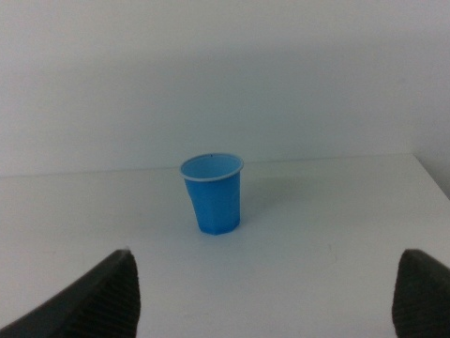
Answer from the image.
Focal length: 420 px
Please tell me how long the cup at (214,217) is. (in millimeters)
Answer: Roughly 94 mm.
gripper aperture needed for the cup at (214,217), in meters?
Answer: Roughly 0.056 m.
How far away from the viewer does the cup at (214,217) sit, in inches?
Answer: Roughly 18.5 in.
